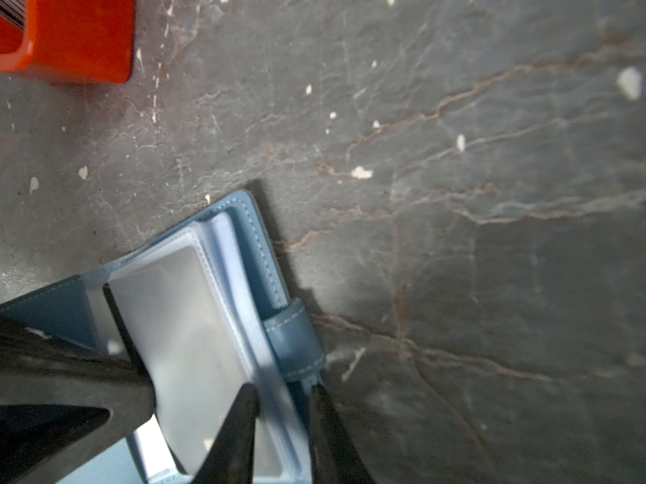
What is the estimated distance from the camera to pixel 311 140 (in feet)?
0.30

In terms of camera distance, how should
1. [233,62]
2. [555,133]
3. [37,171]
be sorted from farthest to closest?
[37,171] > [233,62] > [555,133]

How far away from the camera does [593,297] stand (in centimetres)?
7.7

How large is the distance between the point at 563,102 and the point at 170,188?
0.13 meters

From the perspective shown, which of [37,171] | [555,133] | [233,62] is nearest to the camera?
[555,133]

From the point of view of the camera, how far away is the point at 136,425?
0.10 meters

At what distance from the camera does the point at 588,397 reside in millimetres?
79

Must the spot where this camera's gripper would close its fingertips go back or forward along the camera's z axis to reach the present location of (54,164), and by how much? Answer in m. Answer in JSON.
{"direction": "forward", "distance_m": 0.040}

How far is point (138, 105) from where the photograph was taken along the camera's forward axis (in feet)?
0.36

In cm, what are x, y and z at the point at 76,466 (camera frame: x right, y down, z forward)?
(-8.9, 7.7, 8.6)

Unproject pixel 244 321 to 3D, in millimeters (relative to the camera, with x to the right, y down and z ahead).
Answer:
(-28, 25, 89)

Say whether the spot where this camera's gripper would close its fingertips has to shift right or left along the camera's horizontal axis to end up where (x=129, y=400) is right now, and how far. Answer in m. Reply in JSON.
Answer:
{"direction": "left", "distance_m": 0.060}

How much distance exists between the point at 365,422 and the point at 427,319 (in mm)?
41

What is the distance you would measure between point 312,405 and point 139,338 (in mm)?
77

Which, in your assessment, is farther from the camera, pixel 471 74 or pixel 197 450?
pixel 197 450

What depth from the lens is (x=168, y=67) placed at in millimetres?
105

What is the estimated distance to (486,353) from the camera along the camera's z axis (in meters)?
0.08

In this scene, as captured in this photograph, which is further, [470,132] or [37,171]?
[37,171]

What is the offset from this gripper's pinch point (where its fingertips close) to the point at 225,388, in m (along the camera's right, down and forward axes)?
(-0.020, -0.001, 0.001)

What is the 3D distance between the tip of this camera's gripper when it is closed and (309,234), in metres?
0.05

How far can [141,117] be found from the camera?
0.365 feet

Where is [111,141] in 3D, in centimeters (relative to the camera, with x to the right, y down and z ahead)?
(-10.3, -4.6, 11.8)

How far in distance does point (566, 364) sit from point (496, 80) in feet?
0.23

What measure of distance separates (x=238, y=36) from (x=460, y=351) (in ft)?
0.40

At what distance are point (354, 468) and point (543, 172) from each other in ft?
0.27

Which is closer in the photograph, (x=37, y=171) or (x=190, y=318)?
(x=190, y=318)

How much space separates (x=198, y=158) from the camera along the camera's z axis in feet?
0.34
